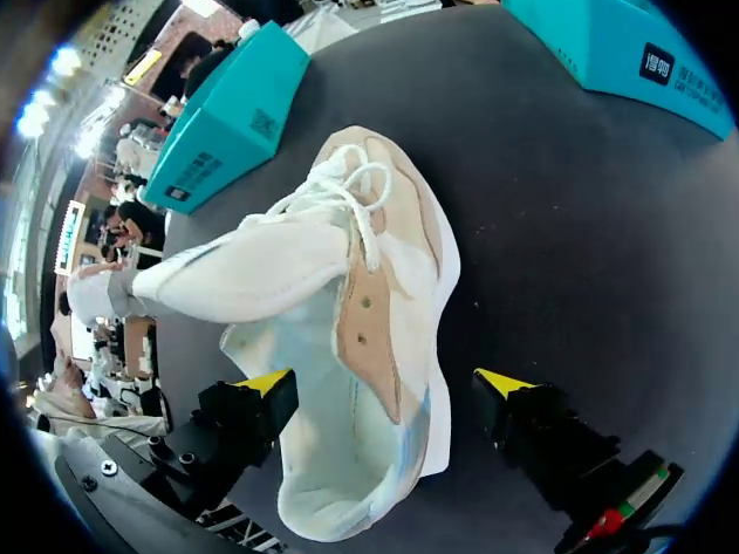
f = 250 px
the sneaker at x=344, y=335 depth (cm): 7.7
pixel x=216, y=381 depth (cm): 31.1
pixel x=561, y=250 depth (cm): 13.8
pixel x=503, y=417 depth (cm): 6.9
pixel x=587, y=350 depth (cm): 11.7
